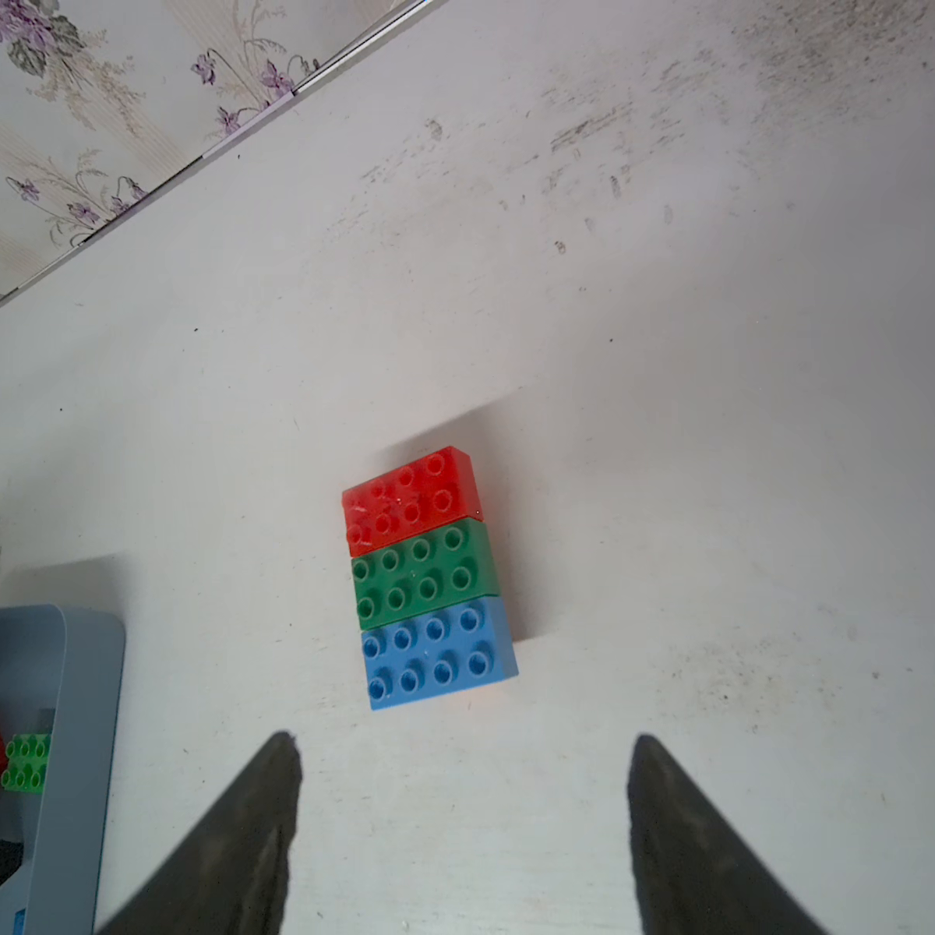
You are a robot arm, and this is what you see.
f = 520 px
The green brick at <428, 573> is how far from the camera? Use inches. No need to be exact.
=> 9 inches
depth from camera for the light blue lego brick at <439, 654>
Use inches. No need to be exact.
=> 9 inches
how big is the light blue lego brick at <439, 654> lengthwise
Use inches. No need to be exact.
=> 3 inches
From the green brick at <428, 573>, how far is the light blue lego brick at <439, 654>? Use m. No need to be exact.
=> 0.03 meters
